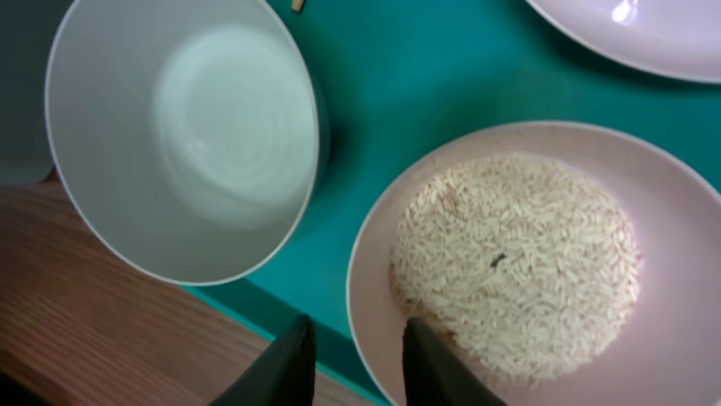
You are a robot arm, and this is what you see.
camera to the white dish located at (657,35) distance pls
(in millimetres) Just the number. 121
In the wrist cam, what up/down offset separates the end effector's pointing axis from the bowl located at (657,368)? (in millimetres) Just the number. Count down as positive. +30
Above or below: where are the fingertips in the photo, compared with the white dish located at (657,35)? below
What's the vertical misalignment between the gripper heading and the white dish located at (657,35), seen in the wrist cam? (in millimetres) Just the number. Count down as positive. -71
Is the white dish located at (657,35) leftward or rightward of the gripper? right
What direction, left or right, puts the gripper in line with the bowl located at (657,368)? right
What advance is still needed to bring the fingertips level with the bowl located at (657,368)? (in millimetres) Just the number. 16
